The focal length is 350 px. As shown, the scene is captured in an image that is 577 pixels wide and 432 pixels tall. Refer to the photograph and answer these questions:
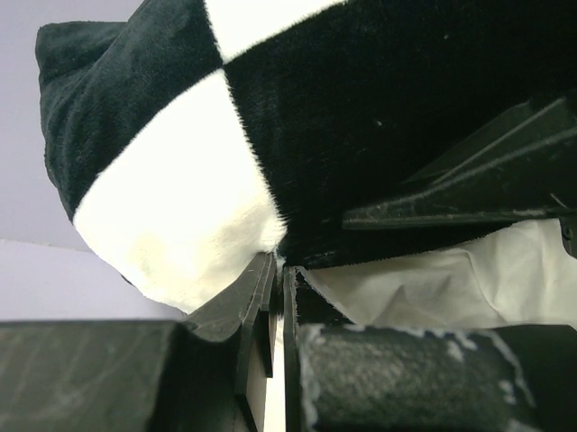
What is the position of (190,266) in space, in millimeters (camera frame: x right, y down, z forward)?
(-42, 19, 148)

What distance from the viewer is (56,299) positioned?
646 mm

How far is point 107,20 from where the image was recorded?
49.6cm

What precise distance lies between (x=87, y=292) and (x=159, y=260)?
0.667 metres

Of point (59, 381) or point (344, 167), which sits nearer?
point (59, 381)

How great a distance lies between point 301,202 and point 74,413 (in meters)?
0.098

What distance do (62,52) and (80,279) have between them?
63.9cm

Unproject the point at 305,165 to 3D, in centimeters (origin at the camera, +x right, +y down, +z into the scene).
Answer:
(0.5, -1.9, 11.6)

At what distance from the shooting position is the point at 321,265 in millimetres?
137

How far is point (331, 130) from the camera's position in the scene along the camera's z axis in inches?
4.33

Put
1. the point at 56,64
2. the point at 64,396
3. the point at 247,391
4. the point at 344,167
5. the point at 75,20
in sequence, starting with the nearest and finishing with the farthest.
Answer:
the point at 64,396, the point at 247,391, the point at 344,167, the point at 56,64, the point at 75,20

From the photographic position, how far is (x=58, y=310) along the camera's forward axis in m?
0.635

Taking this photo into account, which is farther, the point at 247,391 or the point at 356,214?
the point at 356,214

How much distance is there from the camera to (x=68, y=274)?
0.705 metres

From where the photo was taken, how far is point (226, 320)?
0.076 meters

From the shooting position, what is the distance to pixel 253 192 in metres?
0.125

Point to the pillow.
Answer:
(442, 280)

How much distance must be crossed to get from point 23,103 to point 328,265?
57.8 cm
